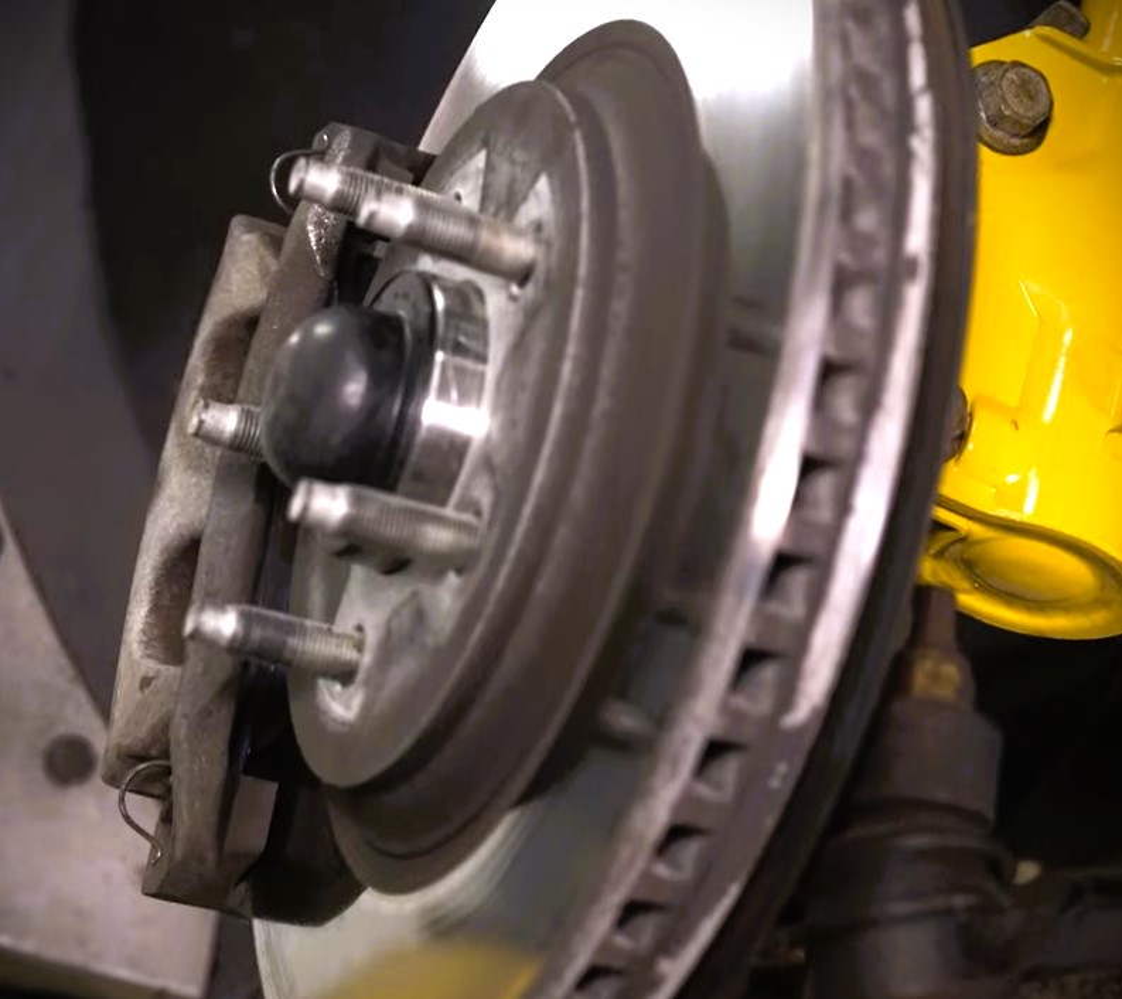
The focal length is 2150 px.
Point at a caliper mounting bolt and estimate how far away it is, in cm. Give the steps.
Location: (1012, 106)
Edge pixels: (1005, 62), (1019, 154)
Apparent span = sqrt((1019 - 1005)**2 + (154 - 62)**2) = 93 px
Real span ~ 2.3 cm
Depth = focal length * real span / apparent span = 2150 * 2.3 / 93 = 53.2 cm
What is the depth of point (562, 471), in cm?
41.3
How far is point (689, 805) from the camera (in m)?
0.389
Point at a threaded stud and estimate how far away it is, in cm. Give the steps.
Location: (386, 522)
Edge pixels: (292, 498), (480, 545)
Apparent span = sqrt((480 - 292)**2 + (545 - 498)**2) = 194 px
Real span ~ 3.9 cm
Depth = focal length * real span / apparent span = 2150 * 3.9 / 194 = 43.2 cm
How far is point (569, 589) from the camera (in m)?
0.410
